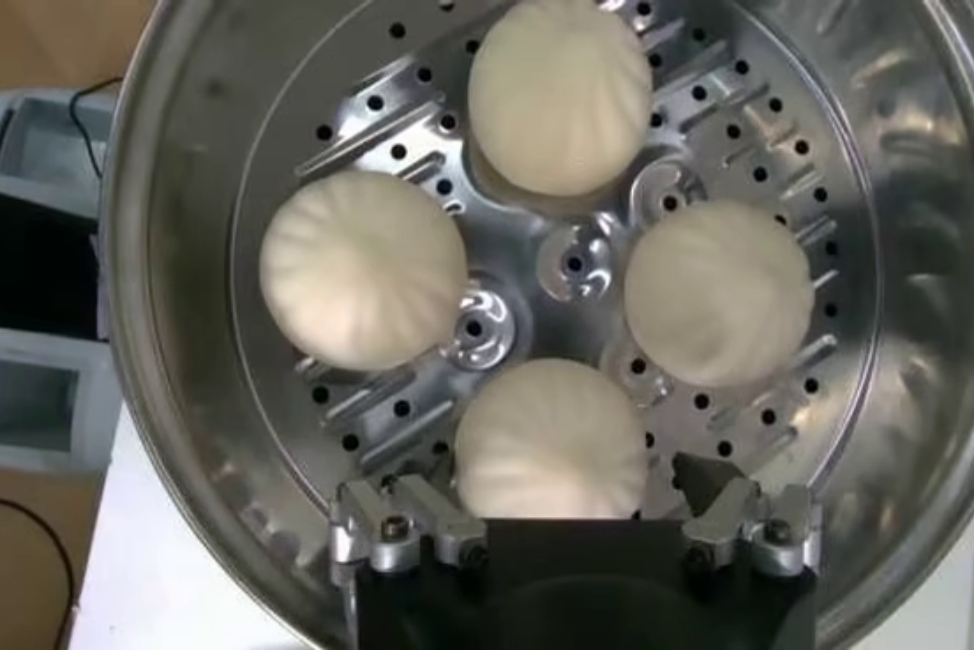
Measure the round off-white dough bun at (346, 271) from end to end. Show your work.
True size ≈ 7.3 cm
Edges: (260, 271), (466, 271)
Size in the image = 466 - 260 = 206 px
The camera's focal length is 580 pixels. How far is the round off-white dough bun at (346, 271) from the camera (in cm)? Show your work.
Distance from the camera = focal length × true size / size in the image = 580 × 7.3 / 206 = 20.6 cm
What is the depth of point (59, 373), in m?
0.844
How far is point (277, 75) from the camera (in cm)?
23.2
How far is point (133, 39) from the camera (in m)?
1.118
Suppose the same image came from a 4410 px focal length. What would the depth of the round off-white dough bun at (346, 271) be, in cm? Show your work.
Distance from the camera = focal length × true size / size in the image = 4410 × 7.3 / 206 = 156.3 cm
